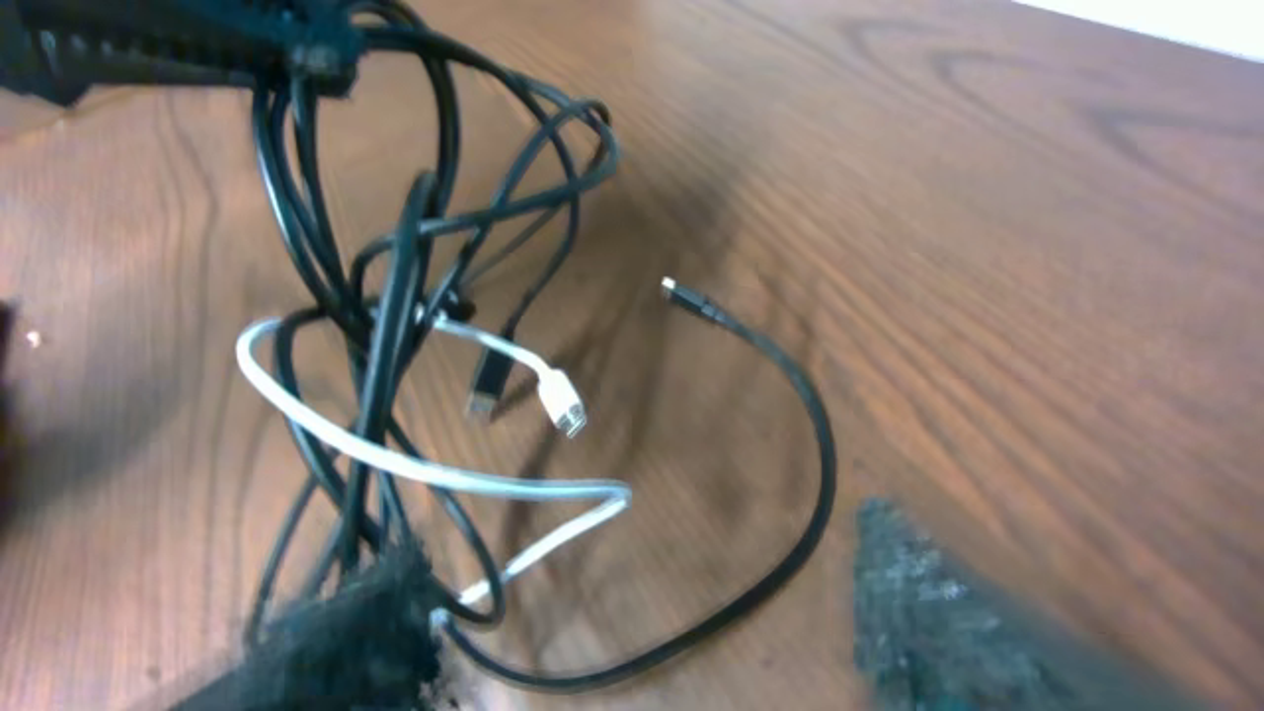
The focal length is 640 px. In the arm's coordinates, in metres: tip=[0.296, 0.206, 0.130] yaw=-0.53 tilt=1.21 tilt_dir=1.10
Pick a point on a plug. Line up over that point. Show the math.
Plug: pixel (559, 395)
Where the gripper would land: below the picture
Error right in the picture ≈ -0.050 m
Error up in the picture ≈ 0.141 m
Picture right, in the arm's axes = (cos(yaw), sin(yaw)) = (cos(-0.53), sin(-0.53)) = (0.863, -0.506)
Picture up, in the arm's axes = (-sin(yaw), cos(yaw)) = (0.506, 0.863)
Move = error right · picture right + error up · picture up = -0.050 · (0.863, -0.506) + 0.141 · (0.506, 0.863) = (0.028, 0.147) m
New position = tip + move = (0.296, 0.206) + (0.028, 0.147) = (0.324, 0.353) m
Length of the move = √(0.028² + 0.147²) = 0.150 m
Lined up before moving (within 0.02 m)? 0.150 ≥ 0.02, so no
